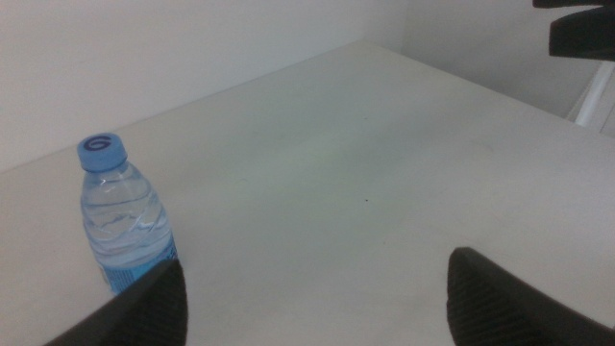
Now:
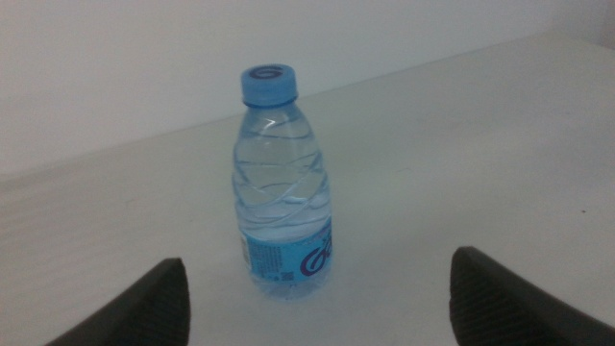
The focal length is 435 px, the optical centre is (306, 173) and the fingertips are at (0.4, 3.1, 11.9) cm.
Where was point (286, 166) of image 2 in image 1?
[127, 204]
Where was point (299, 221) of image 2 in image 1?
[150, 241]
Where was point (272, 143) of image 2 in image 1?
[111, 190]
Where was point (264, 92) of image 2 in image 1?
[98, 161]
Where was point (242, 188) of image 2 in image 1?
[91, 229]
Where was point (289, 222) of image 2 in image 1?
[141, 244]
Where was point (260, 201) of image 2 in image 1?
[109, 237]
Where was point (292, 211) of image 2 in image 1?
[143, 236]
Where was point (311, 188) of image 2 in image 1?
[155, 213]
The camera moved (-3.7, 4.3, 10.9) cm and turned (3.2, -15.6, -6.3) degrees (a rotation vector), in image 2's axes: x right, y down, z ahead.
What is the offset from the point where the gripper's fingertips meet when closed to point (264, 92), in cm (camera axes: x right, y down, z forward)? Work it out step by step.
Match in image 1: (98, 161)
Lens distortion: small
Corrected for the turn = (98, 161) rotated by (-3.2, 15.6, 6.3) degrees = (231, 171)
Parallax in y = 171 − 92 = 79 px
Pixels from centre = 171 − 173 = -2 px
Depth = (focal length × move down − pixels from centre × move ahead) / parallax = (435 × 4.3 − (-2) × 10.9) / 79 = (1870.5 − (-21.8)) / 79 = 1892.3 / 79 = 24.0 cm
Right of the camera = (x − centre x) × depth / focal length = (264 − 306) × 24.0 / 435 = -2.3 cm
Down from the camera = (y − centre y) × depth / focal length = (92 − 173) × 24.0 / 435 = -4.5 cm
From the fingertips = (right, down, depth) − fingertips = (-2.3, -4.5, 24.0) − (0.4, 3.1, 11.9) = (-2.7, -7.6, 12.1) cm
Would the fingertips close on that exact spot? no
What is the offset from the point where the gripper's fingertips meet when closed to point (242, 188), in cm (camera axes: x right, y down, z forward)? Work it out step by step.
Match in image 1: (91, 229)
Lens distortion: small
Corrected for the turn = (91, 229) rotated by (-3.2, 15.6, 6.3) degrees = (217, 232)
Parallax in y = 232 − 188 = 44 px
Pixels from centre = 232 − 173 = 59 px
Depth = (focal length × move down − pixels from centre × move ahead) / parallax = (435 × 4.3 − 59 × 10.9) / 44 = (1870.5 − 643.1) / 44 = 1227.4 / 44 = 27.9 cm
Right of the camera = (x − centre x) × depth / focal length = (242 − 306) × 27.9 / 435 = -4.1 cm
Down from the camera = (y − centre y) × depth / focal length = (188 − 173) × 27.9 / 435 = 1.0 cm
From the fingertips = (right, down, depth) − fingertips = (-4.1, 1.0, 27.9) − (0.4, 3.1, 11.9) = (-4.5, -2.1, 16.0) cm
Would the fingertips close on that exact spot? no
